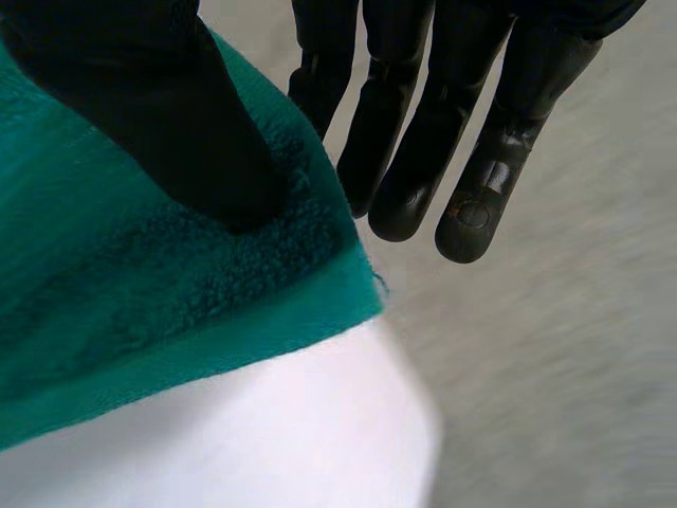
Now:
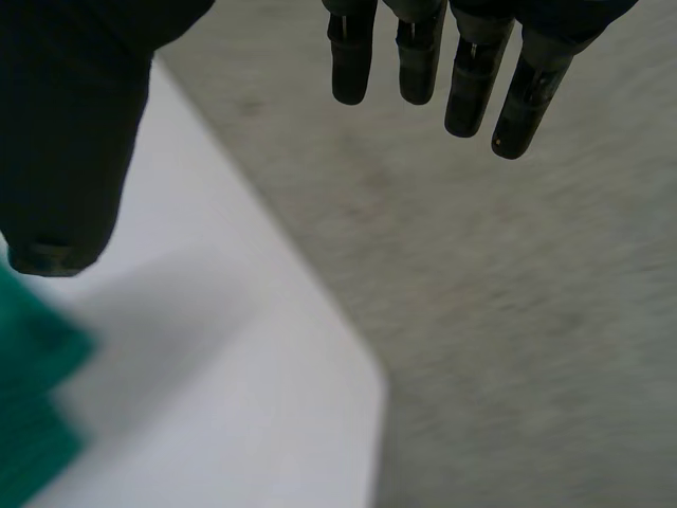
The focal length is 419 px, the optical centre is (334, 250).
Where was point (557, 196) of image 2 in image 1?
[624, 267]
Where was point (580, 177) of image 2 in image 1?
[649, 249]
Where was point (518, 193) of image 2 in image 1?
[581, 261]
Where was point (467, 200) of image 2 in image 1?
[526, 264]
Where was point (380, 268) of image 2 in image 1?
[435, 322]
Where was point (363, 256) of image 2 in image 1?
[419, 309]
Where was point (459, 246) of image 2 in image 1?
[517, 308]
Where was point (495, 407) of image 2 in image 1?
[549, 476]
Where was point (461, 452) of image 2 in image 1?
out of view
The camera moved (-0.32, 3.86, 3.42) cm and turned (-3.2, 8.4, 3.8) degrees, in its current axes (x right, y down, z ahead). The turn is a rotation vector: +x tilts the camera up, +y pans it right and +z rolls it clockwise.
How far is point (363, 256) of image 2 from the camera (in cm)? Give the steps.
Match in image 1: (419, 309)
Lens distortion: small
Corrected for the turn = (419, 309) rotated by (3.2, -8.4, -3.8) degrees = (359, 281)
Parallax in y = 281 - 256 = 25 px
Pixels from centre = 281 - 250 = 31 px
Depth = (focal length * move down - pixels from centre * move ahead) / parallax = (419 * 3.86 - 31 * 3.42) / 25 = (1617.34 - 106.02) / 25 = 1511.32 / 25 = 60.5 cm
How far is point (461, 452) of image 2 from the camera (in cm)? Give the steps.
Match in image 1: out of view, so can't triangulate
Depth ~ 65.9 cm
